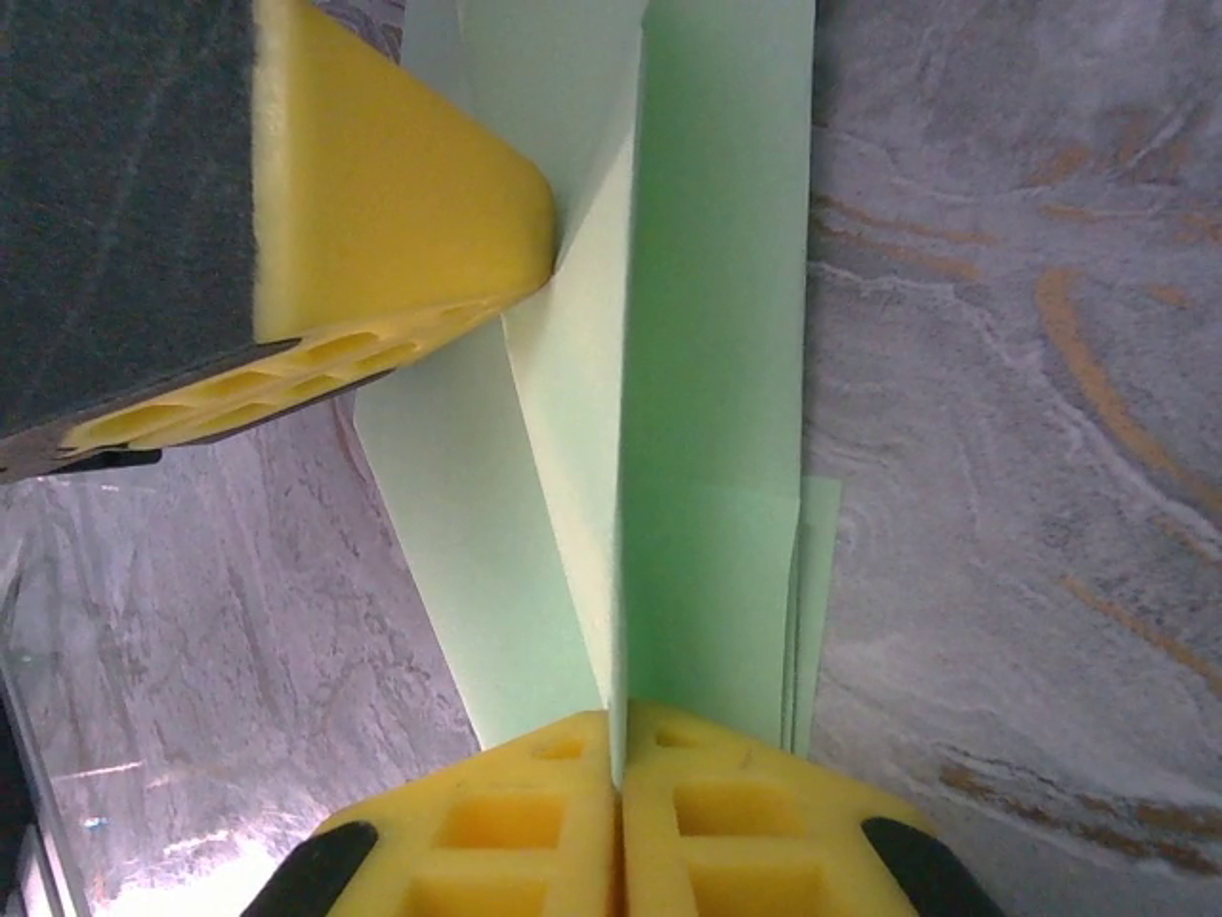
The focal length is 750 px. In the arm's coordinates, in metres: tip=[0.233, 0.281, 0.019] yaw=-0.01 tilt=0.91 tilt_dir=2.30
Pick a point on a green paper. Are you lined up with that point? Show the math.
Green paper: at (711, 472)
Where the gripper would land if lowered straight down: (653, 734)
Offset right in the image: about 0.012 m
Offset up in the image: about 0.033 m
Image right, in the arm's axes = (cos(yaw), sin(yaw)) = (cos(-0.01), sin(-0.01)) = (1.000, -0.010)
Image up, in the arm's axes = (-sin(yaw), cos(yaw)) = (0.010, 1.000)
Move = offset right * image right + offset up * image up = 0.012 * (1.000, -0.010) + 0.033 * (0.010, 1.000) = (0.012, 0.033) m
Target = tip + move = (0.233, 0.281) + (0.012, 0.033) = (0.245, 0.314) m
Length of the move = sqrt(0.012^2 + 0.033^2) = 0.035 m
Lined up (within 0.02 m)? 0.035 >= 0.02, so no
